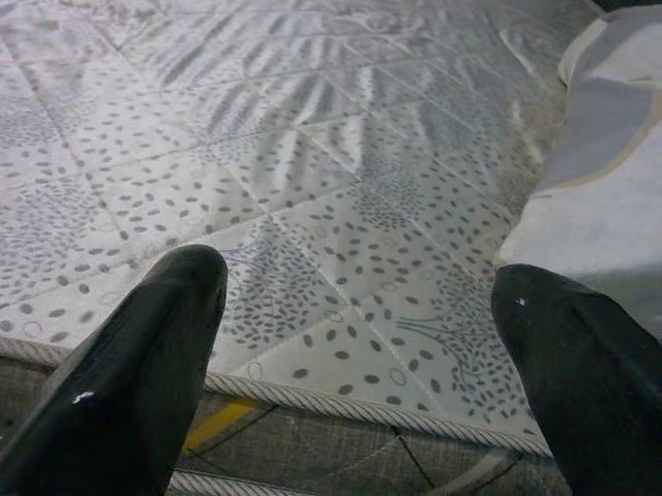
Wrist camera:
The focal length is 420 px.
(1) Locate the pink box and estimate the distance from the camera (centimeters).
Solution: Not in the image
(2) For this image, determine the depth of the spot at 321,30. [centimeters] Round it.
Solution: 62
(3) Say the depth of the bare mattress at pixel 342,155. [centimeters] Round it.
Solution: 40
